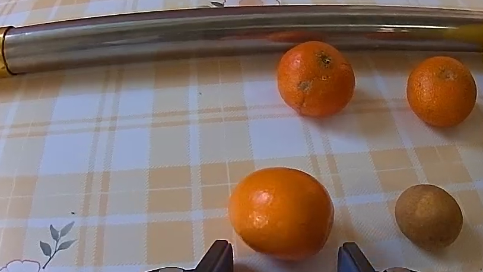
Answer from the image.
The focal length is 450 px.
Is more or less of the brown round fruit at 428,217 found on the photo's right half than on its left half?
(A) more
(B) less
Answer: (A) more
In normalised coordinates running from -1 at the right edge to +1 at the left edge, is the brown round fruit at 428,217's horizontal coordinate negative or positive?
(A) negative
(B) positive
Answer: (A) negative
